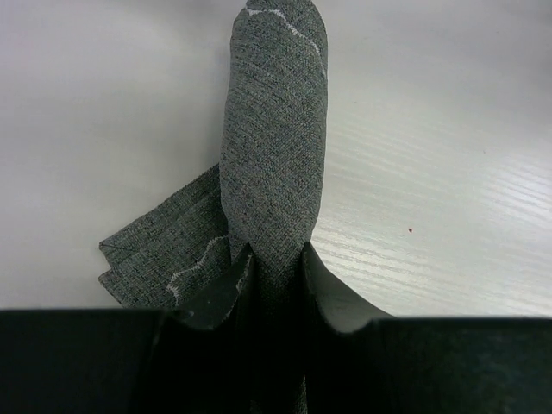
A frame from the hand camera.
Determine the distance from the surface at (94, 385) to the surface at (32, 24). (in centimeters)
22.0 cm

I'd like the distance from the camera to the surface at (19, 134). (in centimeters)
16.8 cm

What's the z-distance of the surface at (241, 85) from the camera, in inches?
5.8 in

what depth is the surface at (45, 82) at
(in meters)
0.176 m

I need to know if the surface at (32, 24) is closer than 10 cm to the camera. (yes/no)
No

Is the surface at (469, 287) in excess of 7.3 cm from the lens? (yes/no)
Yes

